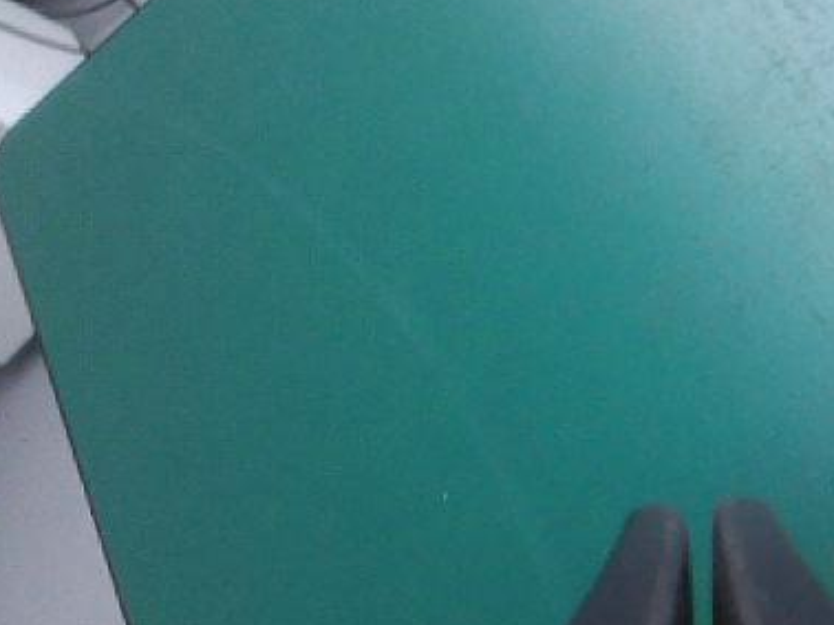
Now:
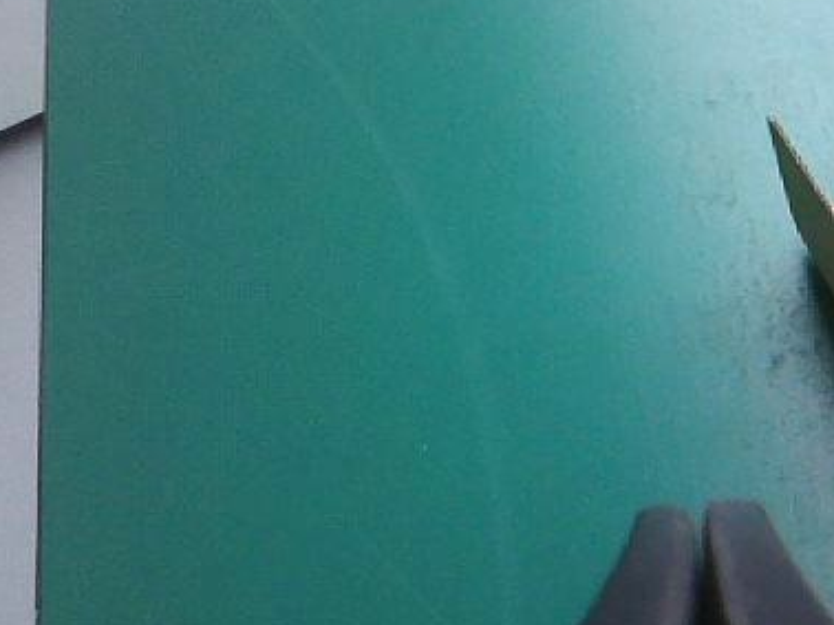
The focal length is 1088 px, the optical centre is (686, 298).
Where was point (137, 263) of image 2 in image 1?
[148, 413]
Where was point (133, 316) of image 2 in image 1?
[160, 464]
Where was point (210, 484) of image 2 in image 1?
[274, 596]
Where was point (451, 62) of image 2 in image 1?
[356, 121]
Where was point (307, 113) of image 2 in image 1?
[247, 218]
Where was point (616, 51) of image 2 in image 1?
[502, 52]
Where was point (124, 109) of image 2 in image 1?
[91, 273]
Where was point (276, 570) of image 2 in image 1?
out of view
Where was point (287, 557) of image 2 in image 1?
out of view
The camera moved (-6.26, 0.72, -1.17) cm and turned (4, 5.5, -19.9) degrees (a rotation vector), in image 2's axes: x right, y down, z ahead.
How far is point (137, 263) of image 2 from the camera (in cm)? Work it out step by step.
Match in image 1: (148, 413)
Lens distortion: small
Without the rotation = (148, 413) rotated by (-4, -5.5, 19.9) degrees = (-11, 277)
Parallax in x = -11 - 137 = -148 px
Pixels from centre = -11 - 686 = -697 px
Depth = (focal length * move right - pixels from centre * move ahead) / parallax = (1088 * (-6.26) - (-697) * (-1.17)) / (-148) = (-6810.88 - 815.49) / (-148) = -7626.37 / (-148) = 51.5 cm
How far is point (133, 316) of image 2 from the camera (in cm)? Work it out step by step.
Match in image 1: (160, 464)
Lens distortion: small
Without the rotation = (160, 464) rotated by (-4, -5.5, 19.9) degrees = (-19, 332)
Parallax in x = -19 - 133 = -152 px
Pixels from centre = -19 - 686 = -705 px
Depth = (focal length * move right - pixels from centre * move ahead) / parallax = (1088 * (-6.26) - (-705) * (-1.17)) / (-152) = (-6810.88 - 824.85) / (-152) = -7635.73 / (-152) = 50.2 cm
